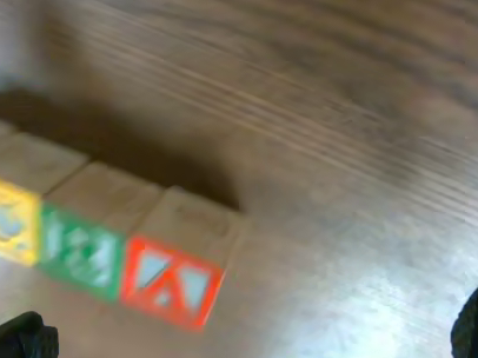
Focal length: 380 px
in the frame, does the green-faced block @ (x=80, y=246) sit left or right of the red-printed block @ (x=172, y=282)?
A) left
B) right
A
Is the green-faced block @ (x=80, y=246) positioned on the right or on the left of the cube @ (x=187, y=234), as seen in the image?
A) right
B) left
B
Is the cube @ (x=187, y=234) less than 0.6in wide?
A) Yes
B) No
B
